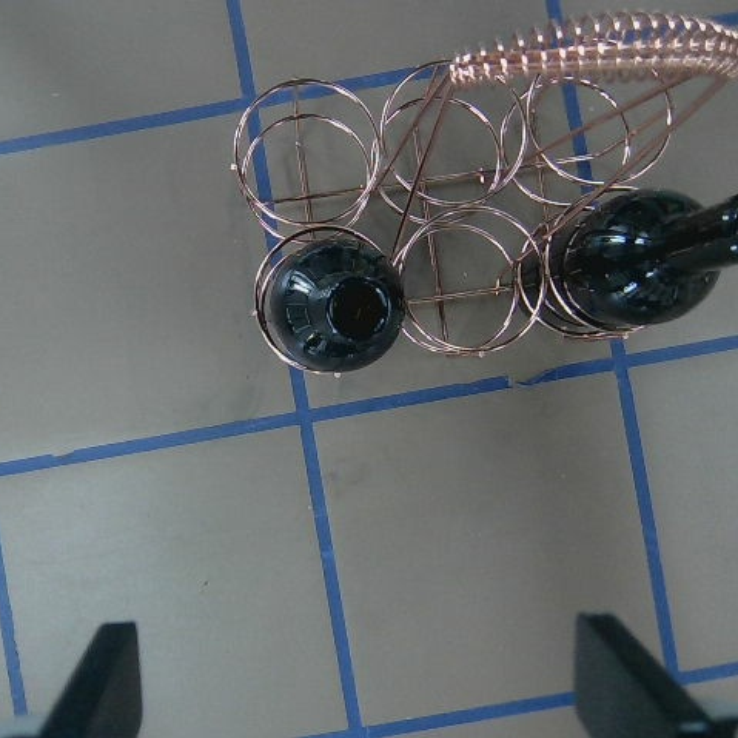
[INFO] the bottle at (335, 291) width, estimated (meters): 0.070
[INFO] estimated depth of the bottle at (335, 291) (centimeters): 27.7
